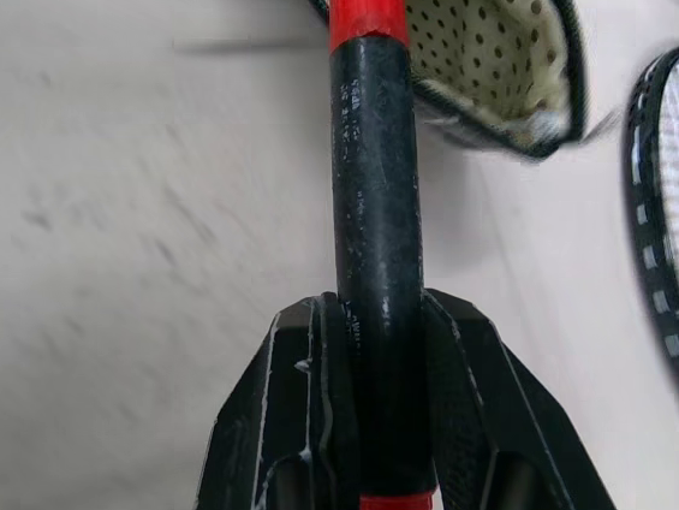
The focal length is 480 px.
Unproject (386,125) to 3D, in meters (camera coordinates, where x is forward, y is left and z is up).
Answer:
(0.094, -0.009, 0.025)

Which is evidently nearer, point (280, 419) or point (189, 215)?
point (280, 419)

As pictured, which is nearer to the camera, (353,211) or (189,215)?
(353,211)

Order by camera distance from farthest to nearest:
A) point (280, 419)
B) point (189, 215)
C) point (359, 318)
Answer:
1. point (189, 215)
2. point (359, 318)
3. point (280, 419)

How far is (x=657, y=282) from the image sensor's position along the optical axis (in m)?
0.279

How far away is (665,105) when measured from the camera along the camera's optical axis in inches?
13.03

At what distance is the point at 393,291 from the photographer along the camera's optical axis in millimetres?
88

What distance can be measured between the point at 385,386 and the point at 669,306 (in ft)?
0.867

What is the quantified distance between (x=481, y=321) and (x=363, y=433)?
28 mm

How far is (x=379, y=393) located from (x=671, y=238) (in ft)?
0.984

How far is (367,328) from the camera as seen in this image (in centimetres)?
8.7

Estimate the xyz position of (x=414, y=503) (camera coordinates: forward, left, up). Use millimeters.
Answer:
(82, -13, -43)

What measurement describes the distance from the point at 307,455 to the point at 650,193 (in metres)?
0.304

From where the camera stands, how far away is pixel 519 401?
0.064 metres

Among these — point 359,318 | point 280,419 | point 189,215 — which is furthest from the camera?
point 189,215

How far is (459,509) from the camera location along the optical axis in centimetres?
6.8

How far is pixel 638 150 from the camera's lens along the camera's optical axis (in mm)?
301

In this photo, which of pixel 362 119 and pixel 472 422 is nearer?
pixel 472 422

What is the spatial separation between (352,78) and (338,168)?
18 mm

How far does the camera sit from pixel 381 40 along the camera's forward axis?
0.097 meters

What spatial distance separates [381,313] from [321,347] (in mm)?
16

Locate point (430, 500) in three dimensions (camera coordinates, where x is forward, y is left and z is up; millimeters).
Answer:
(85, -16, -44)

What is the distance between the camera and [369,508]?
0.083 meters
